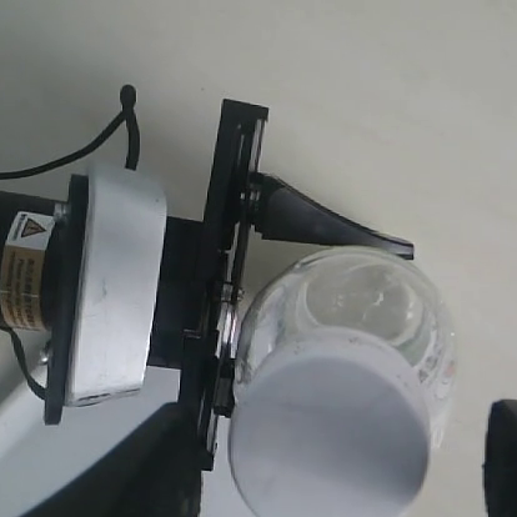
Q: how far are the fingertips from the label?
0.173 m
